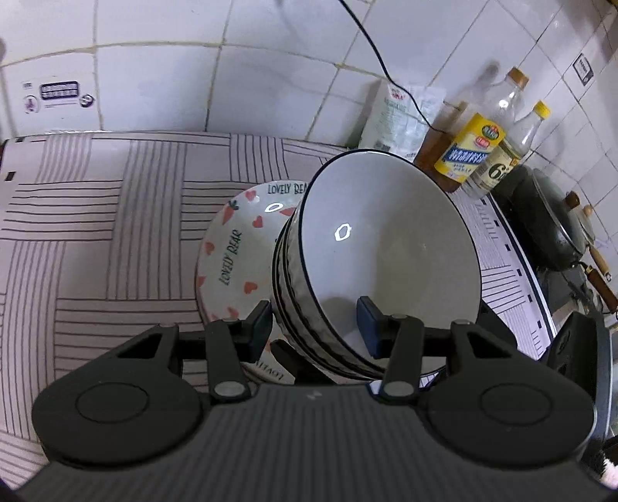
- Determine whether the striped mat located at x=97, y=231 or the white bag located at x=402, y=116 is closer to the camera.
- The striped mat.
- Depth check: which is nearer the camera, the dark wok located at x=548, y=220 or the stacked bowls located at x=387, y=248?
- The stacked bowls.
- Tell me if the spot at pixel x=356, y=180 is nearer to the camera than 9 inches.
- Yes.
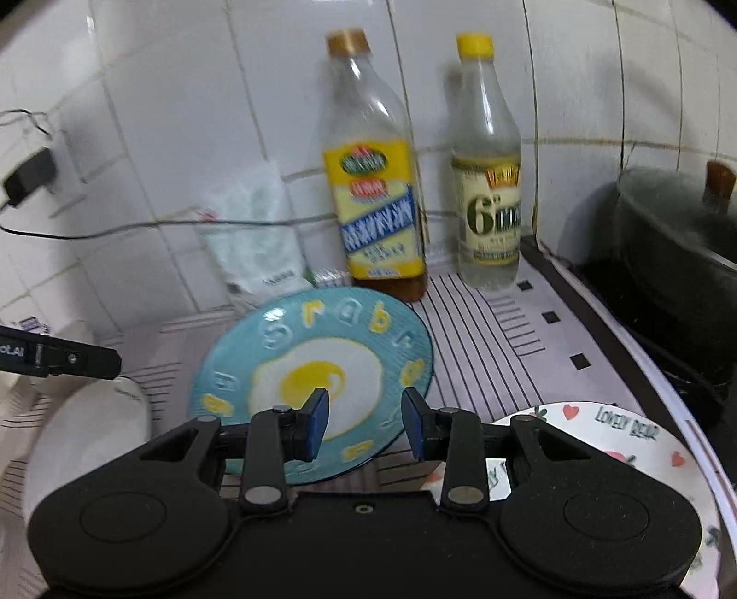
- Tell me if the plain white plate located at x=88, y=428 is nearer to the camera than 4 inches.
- No.
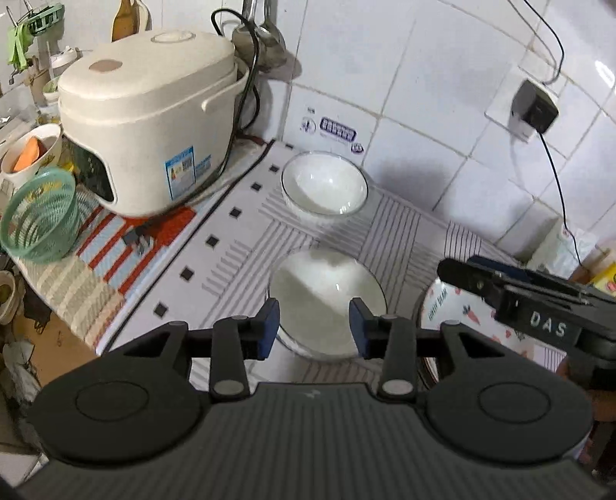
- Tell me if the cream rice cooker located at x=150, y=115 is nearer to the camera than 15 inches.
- Yes.
